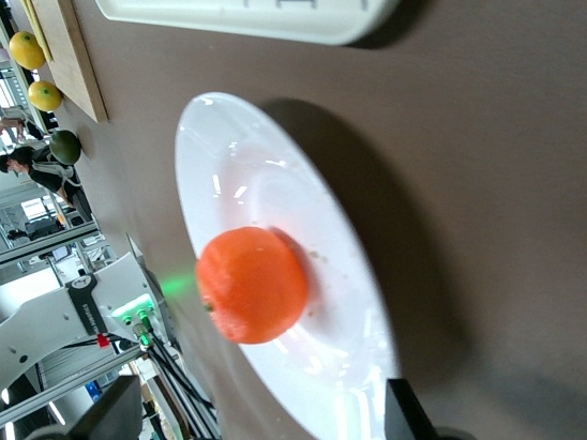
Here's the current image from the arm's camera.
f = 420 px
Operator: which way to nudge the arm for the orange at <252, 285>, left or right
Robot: Left.
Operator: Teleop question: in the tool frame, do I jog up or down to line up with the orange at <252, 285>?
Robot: Up.
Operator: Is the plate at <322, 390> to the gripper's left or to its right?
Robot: Right.
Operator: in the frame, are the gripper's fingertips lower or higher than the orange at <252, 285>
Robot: Lower.
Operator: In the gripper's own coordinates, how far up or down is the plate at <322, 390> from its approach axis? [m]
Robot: 0.048 m down.
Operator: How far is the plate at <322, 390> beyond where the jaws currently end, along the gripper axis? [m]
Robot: Approximately 0.092 m.
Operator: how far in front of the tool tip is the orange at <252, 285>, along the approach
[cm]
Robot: Approximately 7.9 cm.
